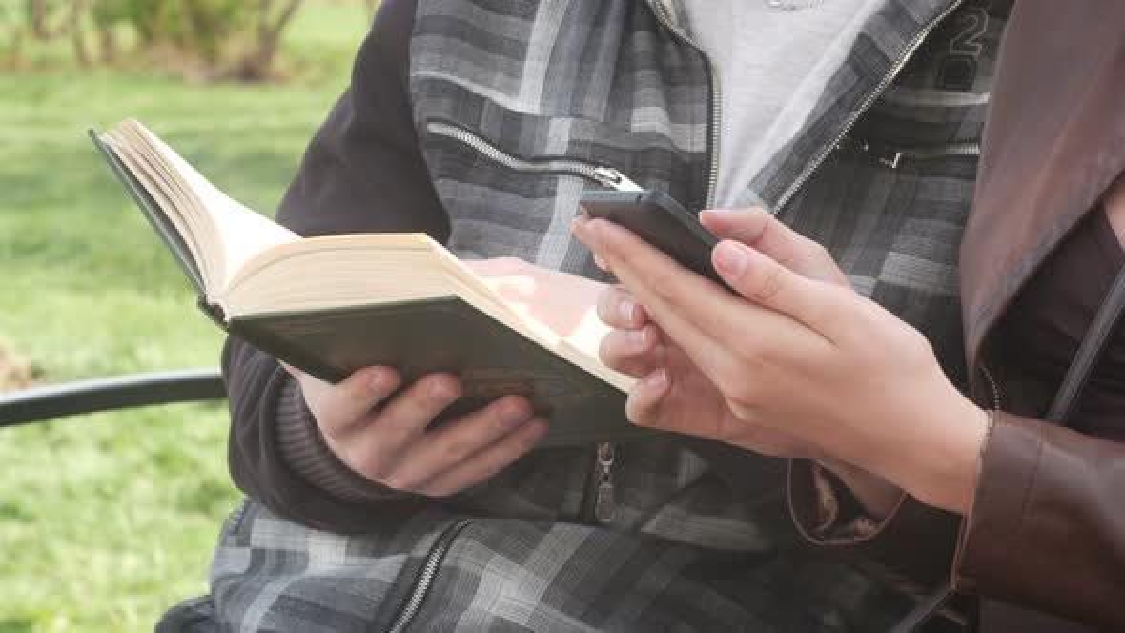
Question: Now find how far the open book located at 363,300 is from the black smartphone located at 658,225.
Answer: Looks like 13.5 cm.

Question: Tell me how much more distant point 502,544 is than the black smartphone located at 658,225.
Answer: 21.0 cm, approximately.

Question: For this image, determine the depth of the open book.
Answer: The open book sits about 107.5 cm away.

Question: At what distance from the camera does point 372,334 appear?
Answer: Roughly 111.2 cm from the viewpoint.

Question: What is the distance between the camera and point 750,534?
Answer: Approximately 126.4 cm.

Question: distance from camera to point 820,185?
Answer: 125.8 cm or so.

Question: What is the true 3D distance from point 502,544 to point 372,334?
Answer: approx 16.5 cm

